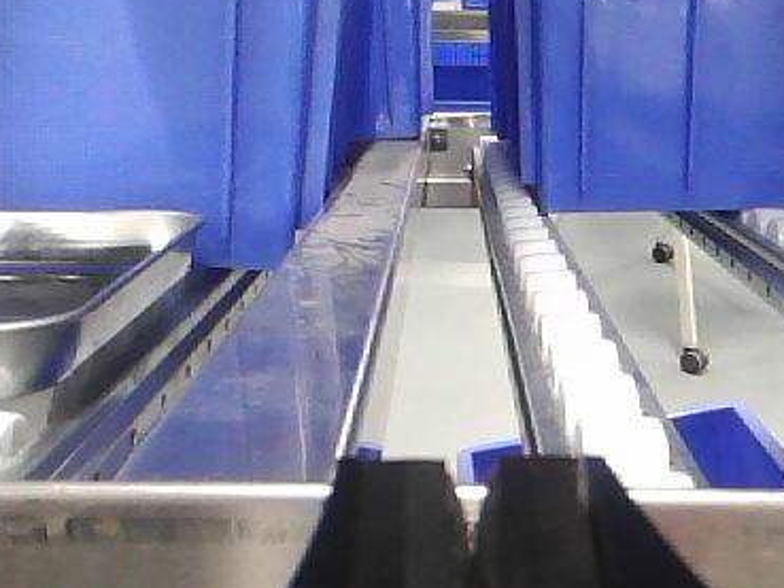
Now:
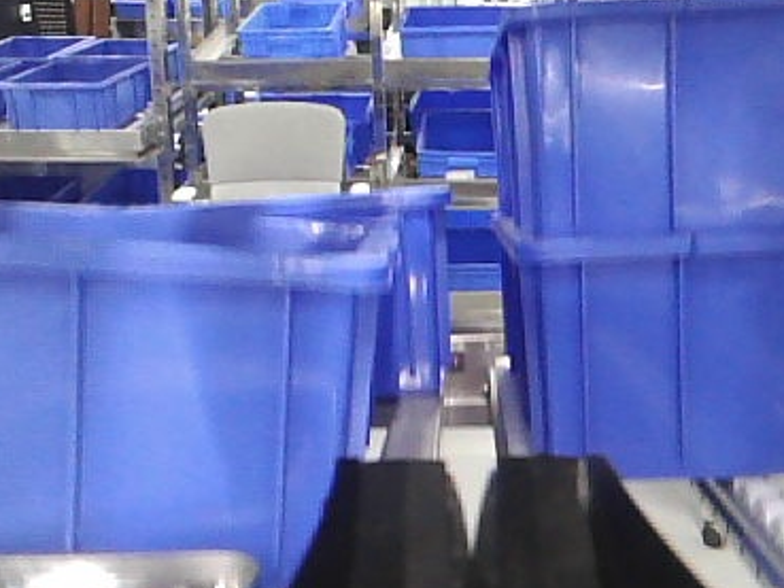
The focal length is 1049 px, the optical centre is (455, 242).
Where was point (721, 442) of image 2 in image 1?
[731, 169]
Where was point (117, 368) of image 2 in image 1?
out of view
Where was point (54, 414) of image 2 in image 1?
out of view
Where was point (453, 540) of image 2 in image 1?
on the gripper
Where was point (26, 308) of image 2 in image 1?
out of view
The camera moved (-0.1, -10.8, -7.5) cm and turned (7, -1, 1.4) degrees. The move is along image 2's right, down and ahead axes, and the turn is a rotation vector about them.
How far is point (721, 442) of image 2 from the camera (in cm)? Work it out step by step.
Match in image 1: (731, 169)
Lens distortion: small
Without the rotation = (731, 169) rotated by (-7, 1, -1.4) degrees = (750, 290)
Disparity in y = 290 - 442 = -152 px
Pixels from centre = 290 - 242 = 48 px
Depth = (focal length * move down - pixels from centre * move ahead) / disparity = (1049 * (-10.8) - 48 * (-7.5)) / (-152) = (-11329.2 - (-360)) / (-152) = -10969.2 / (-152) = 72.2 cm
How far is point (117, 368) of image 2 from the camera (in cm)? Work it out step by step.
Match in image 1: out of view, so can't triangulate
Estimated depth ≈ 51.3 cm
